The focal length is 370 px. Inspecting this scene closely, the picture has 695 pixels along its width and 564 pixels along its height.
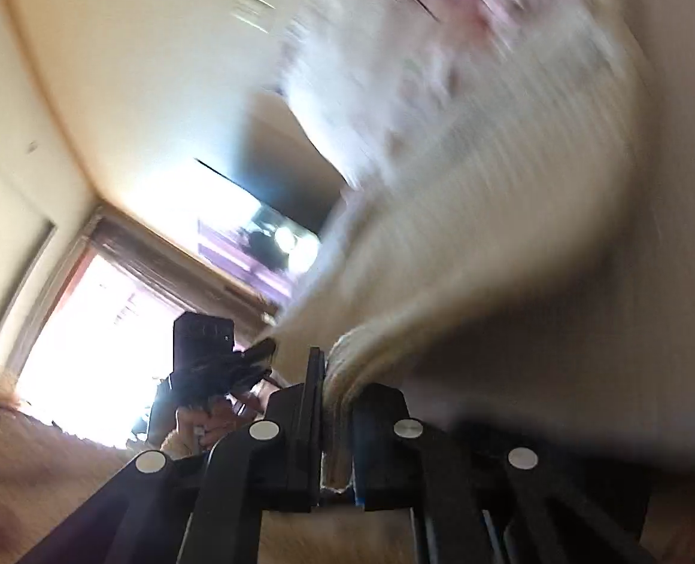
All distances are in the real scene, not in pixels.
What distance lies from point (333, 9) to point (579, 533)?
688 mm

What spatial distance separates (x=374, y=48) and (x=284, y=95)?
1.623 feet

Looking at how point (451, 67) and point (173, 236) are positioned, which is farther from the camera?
point (173, 236)

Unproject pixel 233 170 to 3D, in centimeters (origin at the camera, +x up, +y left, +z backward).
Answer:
(45.9, 47.0, -142.2)

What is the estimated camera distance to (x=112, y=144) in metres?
1.882

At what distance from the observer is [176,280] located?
326.2 centimetres

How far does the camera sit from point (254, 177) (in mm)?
1374

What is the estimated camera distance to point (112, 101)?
144.3 cm

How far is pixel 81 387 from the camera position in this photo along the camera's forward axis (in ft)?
10.199

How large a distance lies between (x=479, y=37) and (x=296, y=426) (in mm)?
522

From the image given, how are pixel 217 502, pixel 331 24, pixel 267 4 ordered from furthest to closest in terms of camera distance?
pixel 267 4 → pixel 331 24 → pixel 217 502

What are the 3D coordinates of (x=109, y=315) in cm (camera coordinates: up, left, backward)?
(-37.1, 247.2, -326.0)

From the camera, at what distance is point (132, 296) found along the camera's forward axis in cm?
330.1

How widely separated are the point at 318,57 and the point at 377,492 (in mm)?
725

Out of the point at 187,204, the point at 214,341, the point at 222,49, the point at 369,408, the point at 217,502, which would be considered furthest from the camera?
the point at 187,204

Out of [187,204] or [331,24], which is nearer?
[331,24]

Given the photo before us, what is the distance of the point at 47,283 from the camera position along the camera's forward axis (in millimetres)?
3038

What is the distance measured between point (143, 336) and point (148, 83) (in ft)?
9.193

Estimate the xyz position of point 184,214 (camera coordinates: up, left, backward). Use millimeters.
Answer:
(464, 1133, -2358)

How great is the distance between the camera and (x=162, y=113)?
1.343 meters

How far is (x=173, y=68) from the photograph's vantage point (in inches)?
41.02

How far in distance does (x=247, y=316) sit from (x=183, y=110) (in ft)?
7.596

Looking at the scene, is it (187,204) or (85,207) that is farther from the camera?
(85,207)
